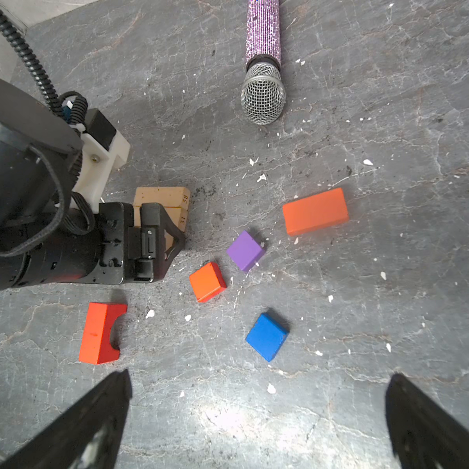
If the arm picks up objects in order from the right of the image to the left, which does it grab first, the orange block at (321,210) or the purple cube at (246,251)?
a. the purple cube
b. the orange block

b

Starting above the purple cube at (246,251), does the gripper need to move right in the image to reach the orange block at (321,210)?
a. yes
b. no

a

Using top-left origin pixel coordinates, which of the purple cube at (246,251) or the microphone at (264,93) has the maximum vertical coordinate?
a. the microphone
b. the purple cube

b

